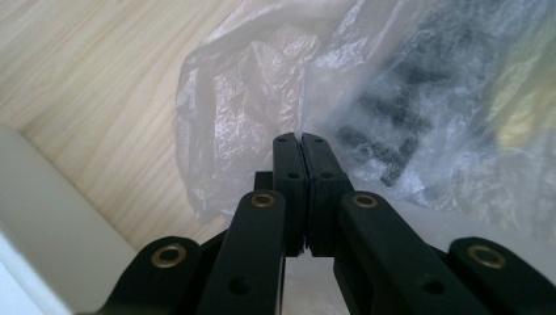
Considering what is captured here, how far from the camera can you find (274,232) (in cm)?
6.4

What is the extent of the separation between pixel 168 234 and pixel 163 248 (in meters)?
0.106

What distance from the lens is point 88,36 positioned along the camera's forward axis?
7.74 inches

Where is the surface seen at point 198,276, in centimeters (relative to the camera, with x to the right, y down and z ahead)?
(-1.6, 2.5, 5.9)

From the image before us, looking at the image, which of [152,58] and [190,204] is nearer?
[190,204]

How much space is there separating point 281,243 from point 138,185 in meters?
0.135

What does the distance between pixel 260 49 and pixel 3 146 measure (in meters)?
0.148

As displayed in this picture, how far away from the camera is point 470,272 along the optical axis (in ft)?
0.181

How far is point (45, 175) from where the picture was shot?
15.5 cm

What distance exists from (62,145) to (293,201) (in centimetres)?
17.0

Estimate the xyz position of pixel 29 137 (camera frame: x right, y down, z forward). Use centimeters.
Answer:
(-16.0, -1.3, 18.1)

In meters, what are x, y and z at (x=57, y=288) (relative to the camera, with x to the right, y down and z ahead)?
(-0.065, 0.038, 0.083)

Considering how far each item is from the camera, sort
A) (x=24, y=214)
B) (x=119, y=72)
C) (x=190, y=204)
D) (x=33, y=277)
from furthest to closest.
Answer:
1. (x=119, y=72)
2. (x=190, y=204)
3. (x=24, y=214)
4. (x=33, y=277)

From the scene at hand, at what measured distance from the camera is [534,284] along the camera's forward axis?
5.1 centimetres

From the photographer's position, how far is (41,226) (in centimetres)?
11.1

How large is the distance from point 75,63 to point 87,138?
0.057 meters

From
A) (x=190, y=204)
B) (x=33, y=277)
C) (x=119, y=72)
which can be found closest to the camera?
(x=33, y=277)

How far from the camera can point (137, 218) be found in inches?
6.40

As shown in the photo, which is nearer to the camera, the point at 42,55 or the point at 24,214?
the point at 24,214

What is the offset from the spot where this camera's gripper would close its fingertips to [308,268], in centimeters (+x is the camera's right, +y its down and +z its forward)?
(0.6, 5.6, 3.7)

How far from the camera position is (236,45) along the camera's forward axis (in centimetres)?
17.7

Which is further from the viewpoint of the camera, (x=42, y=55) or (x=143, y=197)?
(x=42, y=55)

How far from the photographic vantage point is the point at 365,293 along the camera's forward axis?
67 millimetres

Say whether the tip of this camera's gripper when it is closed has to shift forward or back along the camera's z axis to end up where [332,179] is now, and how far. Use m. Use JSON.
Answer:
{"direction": "back", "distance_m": 0.029}

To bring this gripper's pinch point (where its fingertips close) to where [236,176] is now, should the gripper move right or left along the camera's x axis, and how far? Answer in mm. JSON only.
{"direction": "left", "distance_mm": 33}

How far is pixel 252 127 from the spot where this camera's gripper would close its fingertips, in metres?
0.059

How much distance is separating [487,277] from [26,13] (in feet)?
0.979
